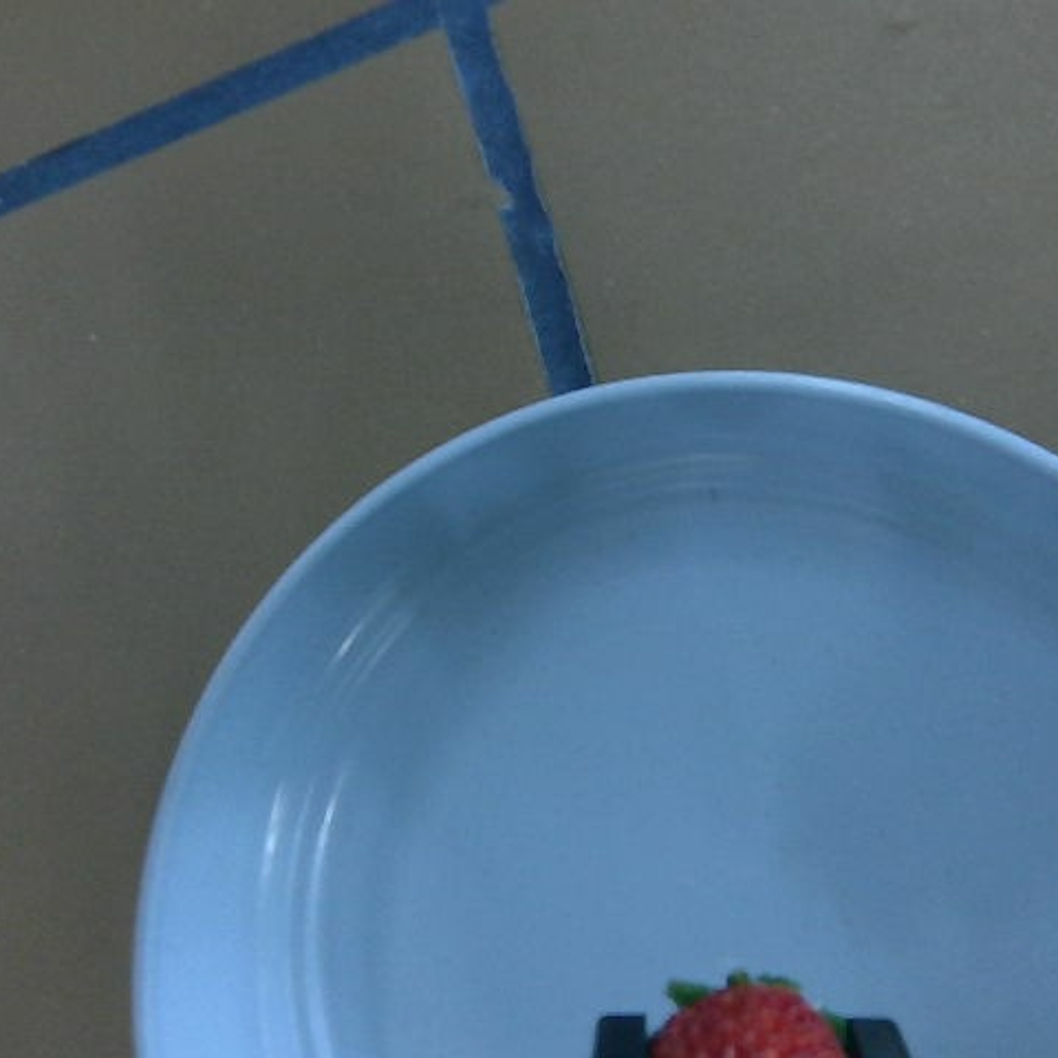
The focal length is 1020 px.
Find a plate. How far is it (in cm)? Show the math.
Pixel: (695, 673)
Edge pixels: (749, 373), (749, 966)
Span in the image = 966 - 373 = 593 px
Physical span ≈ 10.1 cm
Distance from the camera = focal length × physical span / span in the image = 1020 × 10.1 / 593 = 17.4 cm
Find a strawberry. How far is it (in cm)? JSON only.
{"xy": [750, 1019], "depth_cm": 13.9}
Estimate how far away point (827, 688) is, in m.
0.176
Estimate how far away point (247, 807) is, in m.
0.181
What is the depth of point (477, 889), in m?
0.186
